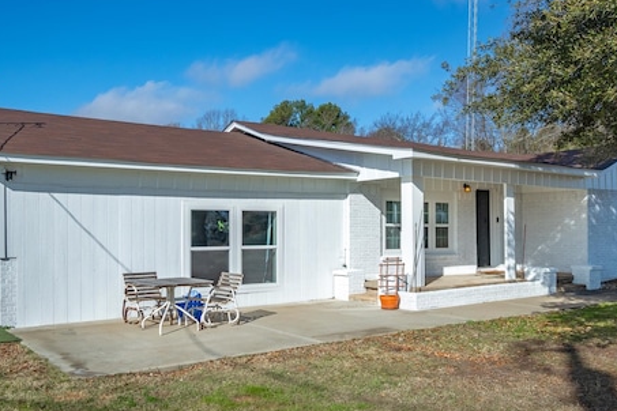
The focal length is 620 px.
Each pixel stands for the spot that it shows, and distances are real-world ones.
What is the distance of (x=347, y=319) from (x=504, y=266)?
6921 millimetres

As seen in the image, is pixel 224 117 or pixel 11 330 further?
pixel 224 117

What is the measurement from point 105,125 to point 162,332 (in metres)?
6.29

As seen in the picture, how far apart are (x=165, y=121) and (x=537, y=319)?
4847 cm

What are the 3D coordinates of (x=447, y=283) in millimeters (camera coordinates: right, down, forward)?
(3144, 1776, 13994)

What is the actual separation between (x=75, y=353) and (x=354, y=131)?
37.6 m

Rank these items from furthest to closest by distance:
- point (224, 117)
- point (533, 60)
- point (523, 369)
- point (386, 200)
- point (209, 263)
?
point (224, 117) → point (386, 200) → point (209, 263) → point (533, 60) → point (523, 369)

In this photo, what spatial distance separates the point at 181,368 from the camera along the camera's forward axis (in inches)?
282

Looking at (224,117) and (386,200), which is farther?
(224,117)

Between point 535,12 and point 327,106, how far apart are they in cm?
3232

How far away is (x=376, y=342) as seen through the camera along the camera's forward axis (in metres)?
8.79

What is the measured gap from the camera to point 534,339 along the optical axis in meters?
9.04

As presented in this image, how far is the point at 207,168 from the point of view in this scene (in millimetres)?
11541

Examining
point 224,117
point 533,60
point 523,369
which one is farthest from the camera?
point 224,117

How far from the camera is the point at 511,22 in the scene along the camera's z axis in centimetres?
1093

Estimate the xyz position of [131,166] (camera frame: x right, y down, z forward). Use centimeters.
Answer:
(-304, -66, 1072)

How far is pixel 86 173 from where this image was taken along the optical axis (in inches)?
415

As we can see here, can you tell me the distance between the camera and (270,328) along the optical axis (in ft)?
32.3

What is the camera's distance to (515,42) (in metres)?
10.5

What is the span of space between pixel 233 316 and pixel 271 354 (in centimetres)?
344

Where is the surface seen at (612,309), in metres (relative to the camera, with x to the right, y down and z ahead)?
(5.87, 2.01, 11.91)

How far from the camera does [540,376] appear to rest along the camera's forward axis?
6887mm

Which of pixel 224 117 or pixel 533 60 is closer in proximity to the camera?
pixel 533 60
